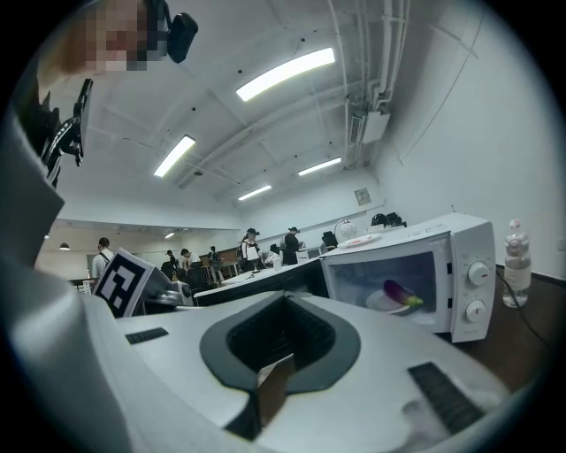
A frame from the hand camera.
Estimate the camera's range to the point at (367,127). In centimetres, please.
208.9
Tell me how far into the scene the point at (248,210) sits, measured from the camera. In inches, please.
204.8
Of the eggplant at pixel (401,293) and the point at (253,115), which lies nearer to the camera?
eggplant at pixel (401,293)
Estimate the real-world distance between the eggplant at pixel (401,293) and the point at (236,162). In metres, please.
3.852
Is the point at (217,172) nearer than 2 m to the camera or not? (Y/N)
N.
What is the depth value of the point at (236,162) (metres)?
3.258
